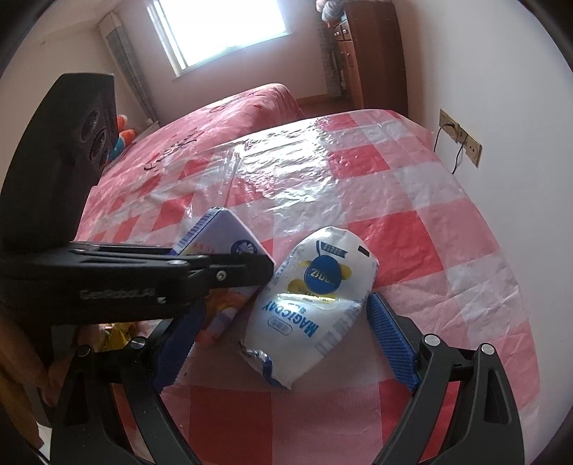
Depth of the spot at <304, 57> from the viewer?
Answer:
Depth: 1.740 m.
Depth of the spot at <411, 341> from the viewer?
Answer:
Depth: 0.070 m.
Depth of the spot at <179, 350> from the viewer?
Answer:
Depth: 0.078 m.
